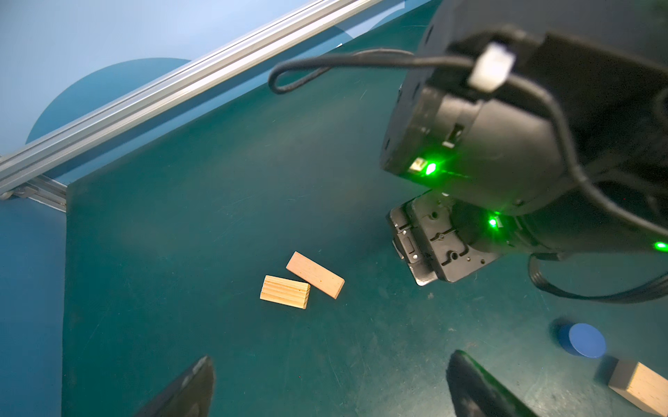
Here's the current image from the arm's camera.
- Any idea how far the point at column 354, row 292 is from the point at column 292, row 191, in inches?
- About 6.8 in, straight-line.
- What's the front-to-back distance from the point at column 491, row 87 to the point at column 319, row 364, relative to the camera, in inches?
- The point at column 319, row 364 sits 7.9 in further back.
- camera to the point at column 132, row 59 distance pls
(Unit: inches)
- The depth is 14.2 in.
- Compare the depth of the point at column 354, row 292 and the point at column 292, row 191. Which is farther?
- the point at column 292, row 191
